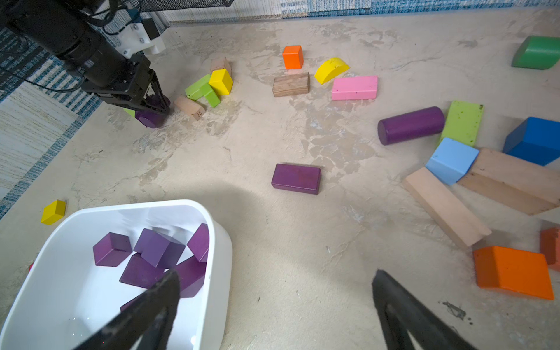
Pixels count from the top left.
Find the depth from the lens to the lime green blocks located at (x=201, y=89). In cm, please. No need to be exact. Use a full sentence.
Along the camera's viewing axis, the lime green blocks located at (x=201, y=89) are 36 cm out.

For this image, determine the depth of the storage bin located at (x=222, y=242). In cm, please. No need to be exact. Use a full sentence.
The storage bin located at (x=222, y=242) has a depth from the camera of 21 cm.

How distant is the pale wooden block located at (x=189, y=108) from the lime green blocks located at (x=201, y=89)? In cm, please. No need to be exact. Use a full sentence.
The lime green blocks located at (x=201, y=89) and the pale wooden block located at (x=189, y=108) sit about 4 cm from each other.

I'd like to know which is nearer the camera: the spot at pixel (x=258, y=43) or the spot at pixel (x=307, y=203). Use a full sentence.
In the depth comparison of the spot at pixel (x=258, y=43) and the spot at pixel (x=307, y=203), the closer one is the spot at pixel (x=307, y=203).

